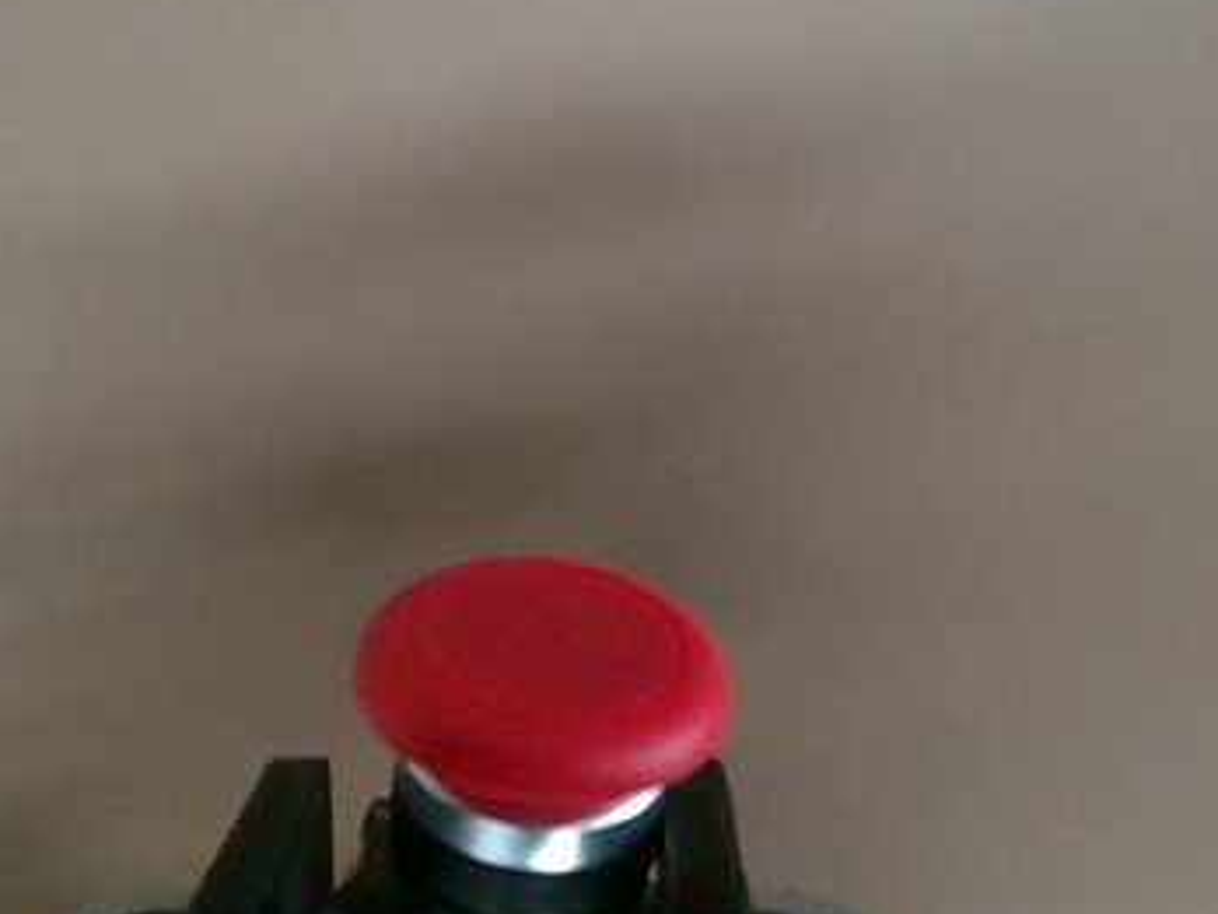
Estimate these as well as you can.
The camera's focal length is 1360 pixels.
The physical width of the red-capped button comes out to 39 mm.
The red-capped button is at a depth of 139 mm.
